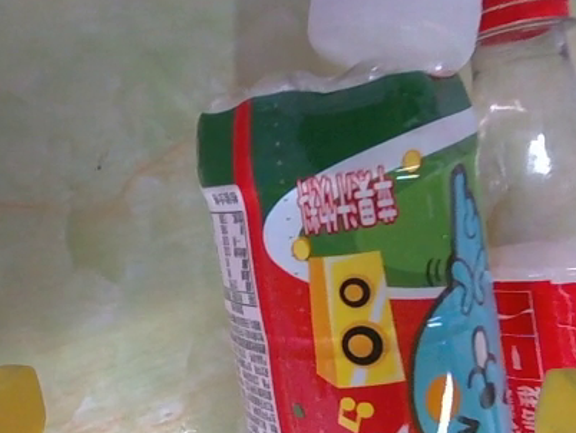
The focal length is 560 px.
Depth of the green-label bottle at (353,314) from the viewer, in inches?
4.1 in

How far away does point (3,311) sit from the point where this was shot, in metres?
0.130 m

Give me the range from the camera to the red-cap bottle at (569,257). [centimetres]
13.5 cm

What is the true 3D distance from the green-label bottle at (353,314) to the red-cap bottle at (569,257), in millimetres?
64 mm

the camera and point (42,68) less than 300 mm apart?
yep

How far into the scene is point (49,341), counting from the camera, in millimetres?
135 mm

